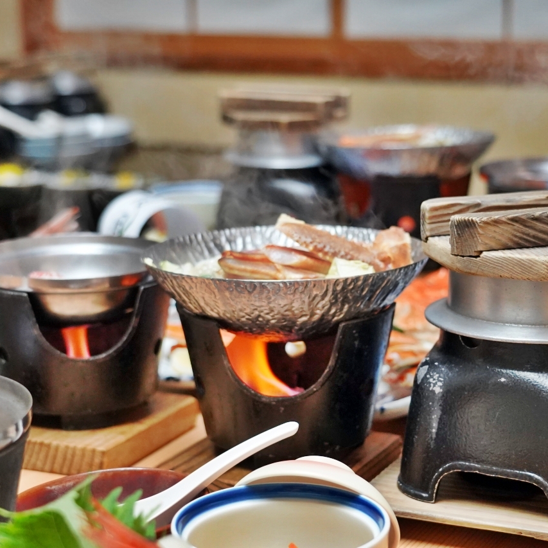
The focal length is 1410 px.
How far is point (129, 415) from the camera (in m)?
1.07
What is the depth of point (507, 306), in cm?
90.1
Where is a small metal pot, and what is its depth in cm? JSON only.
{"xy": [78, 272], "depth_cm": 111.8}
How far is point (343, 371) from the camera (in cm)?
95.8
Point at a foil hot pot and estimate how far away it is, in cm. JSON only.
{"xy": [268, 327], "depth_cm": 94.0}
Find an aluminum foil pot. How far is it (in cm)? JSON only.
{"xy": [276, 296], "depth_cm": 91.3}
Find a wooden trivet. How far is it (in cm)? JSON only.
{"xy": [354, 460], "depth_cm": 98.9}
